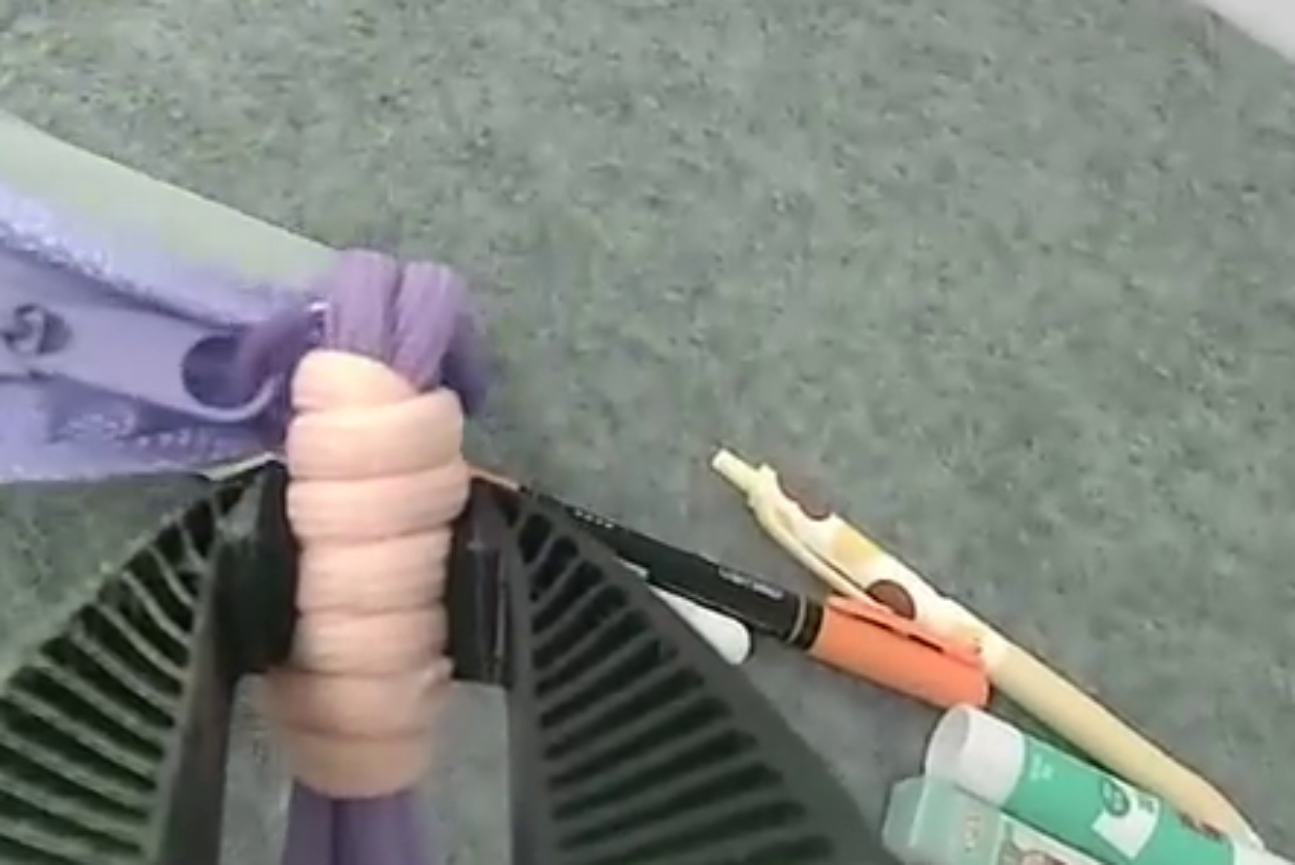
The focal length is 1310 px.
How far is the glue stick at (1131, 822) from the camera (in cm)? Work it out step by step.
Physical size ≈ 1.7 cm
Endpoints: (1112, 863), (1147, 792)
Apparent size = √((1147 − 1112)² + (863 − 792)²) = 79 px
Depth = focal length × physical size / apparent size = 1310 × 1.7 / 79 = 28.2 cm
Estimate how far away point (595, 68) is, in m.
0.362
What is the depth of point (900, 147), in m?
0.366
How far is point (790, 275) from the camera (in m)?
0.339
